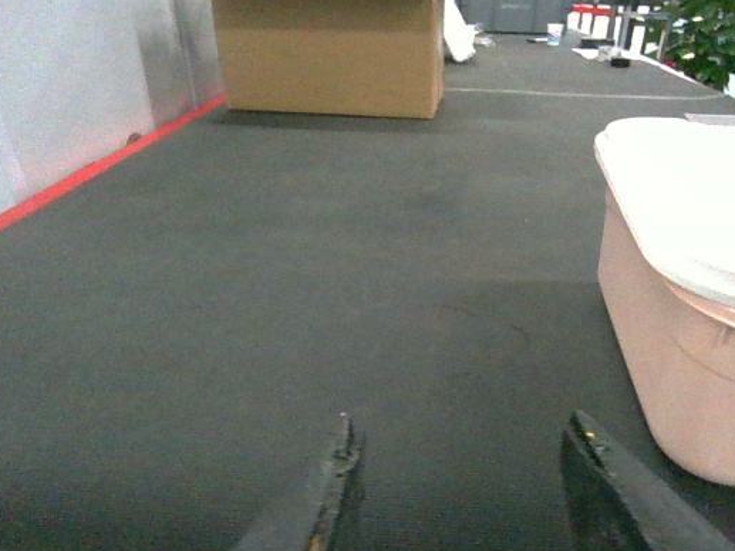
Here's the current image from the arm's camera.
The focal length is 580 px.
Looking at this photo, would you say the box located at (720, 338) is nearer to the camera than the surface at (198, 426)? yes
